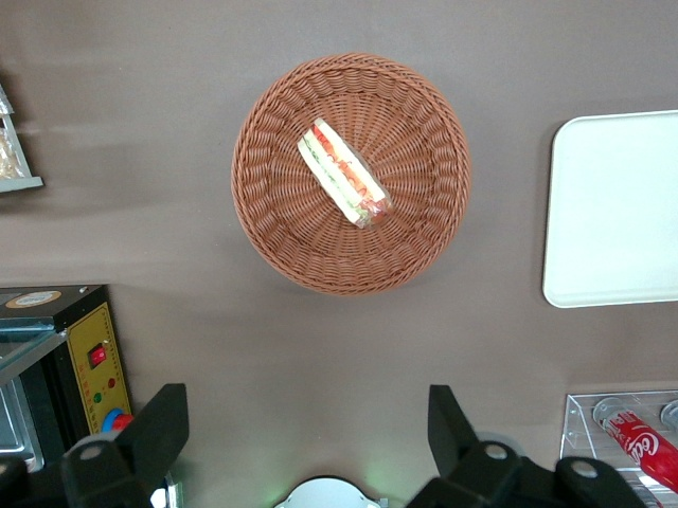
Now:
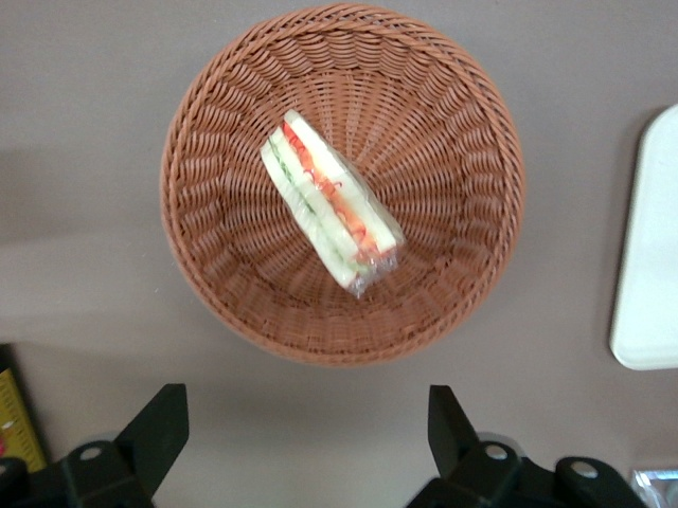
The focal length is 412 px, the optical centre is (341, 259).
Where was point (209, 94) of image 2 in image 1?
[268, 107]
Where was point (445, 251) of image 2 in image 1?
[421, 217]
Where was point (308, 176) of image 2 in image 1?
[330, 158]
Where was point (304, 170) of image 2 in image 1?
[327, 155]
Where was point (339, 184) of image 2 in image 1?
[350, 162]
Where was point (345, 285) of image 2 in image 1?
[353, 222]
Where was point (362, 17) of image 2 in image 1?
[366, 61]
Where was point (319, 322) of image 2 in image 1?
[333, 266]
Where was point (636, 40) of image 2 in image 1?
[544, 77]
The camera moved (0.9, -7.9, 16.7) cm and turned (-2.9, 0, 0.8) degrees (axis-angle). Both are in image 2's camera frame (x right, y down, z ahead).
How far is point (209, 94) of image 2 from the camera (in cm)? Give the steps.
In image 1: (268, 107)
Lens distortion: small
With the camera's turn undone = (268, 107) rotated by (2.9, 0, -0.8) degrees = (264, 84)
Shift in x = 264 − 209 = 55 px
Pixels from centre = 264 − 341 = -77 px
Depth = (focal length × move right − pixels from centre × move ahead) ÷ shift = (412 × 0.9 − (-77) × 16.7) ÷ 55 = (370.8 − (-1285.9)) ÷ 55 = 1656.7 ÷ 55 = 30.1 cm
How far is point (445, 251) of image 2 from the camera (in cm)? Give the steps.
In image 1: (421, 217)
Lens distortion: small
With the camera's turn undone = (421, 217) rotated by (2.9, 0, -0.8) degrees = (421, 195)
Shift in y = 195 − 251 = -56 px
Pixels from centre = 195 − 259 = -64 px
Depth = (focal length × move down − pixels from centre × move ahead) ÷ shift = (412 × (-7.9) − (-64) × 16.7) ÷ (-56) = (-3254.8 − (-1068.8)) ÷ (-56) = -2186 ÷ (-56) = 39.0 cm
